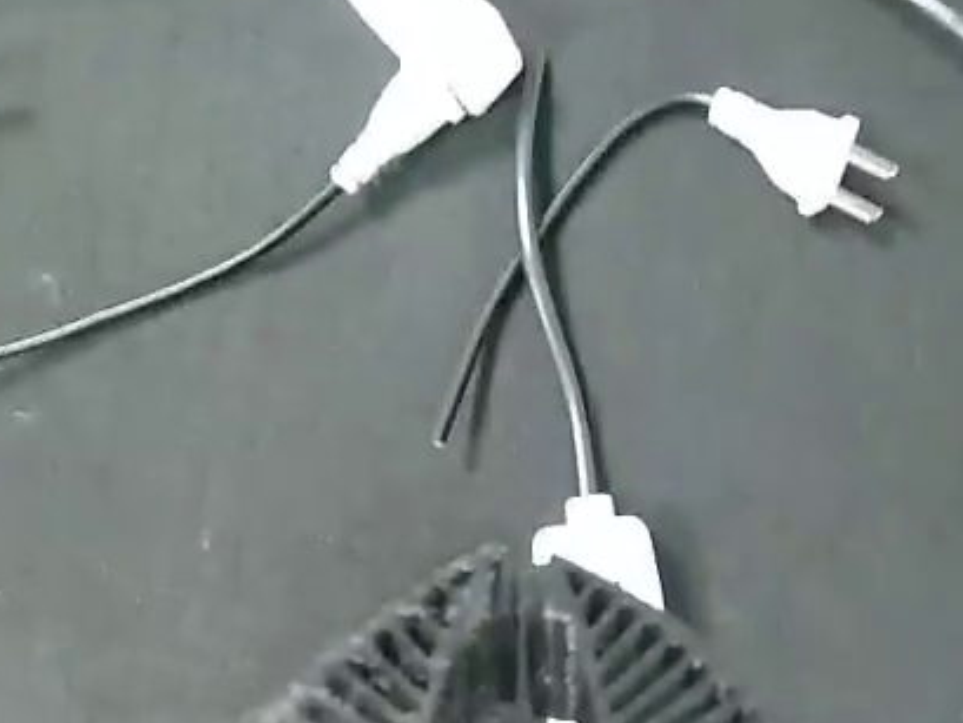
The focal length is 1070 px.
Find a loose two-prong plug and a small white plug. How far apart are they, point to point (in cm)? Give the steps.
Loose two-prong plug: at (797, 140), depth ~ 27.5 cm
Small white plug: at (603, 542), depth ~ 25.6 cm
Difference in the image plane ~ 11.3 cm
Depth difference = 27.5 - 25.6 = 1.9 cm
Distance = sqrt(difference in the image plane**2 + depth difference**2) = sqrt(11.3**2 + 1.9**2) = 11.5 cm
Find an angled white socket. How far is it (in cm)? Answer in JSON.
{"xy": [420, 27], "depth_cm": 27.8}
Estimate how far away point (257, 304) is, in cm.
30.3
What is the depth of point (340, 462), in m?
0.291
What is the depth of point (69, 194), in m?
0.319
